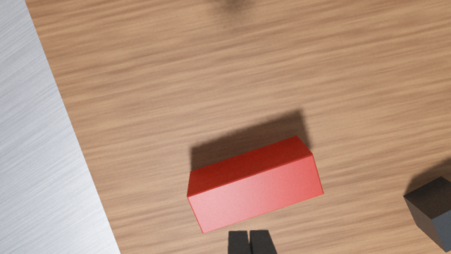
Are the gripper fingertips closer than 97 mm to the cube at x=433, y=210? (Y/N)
N
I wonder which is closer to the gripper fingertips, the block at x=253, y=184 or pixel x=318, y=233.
block at x=253, y=184
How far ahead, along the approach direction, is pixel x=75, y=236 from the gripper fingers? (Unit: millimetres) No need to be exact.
147
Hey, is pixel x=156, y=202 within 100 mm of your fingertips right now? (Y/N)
N
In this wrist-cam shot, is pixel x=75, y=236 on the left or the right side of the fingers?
left
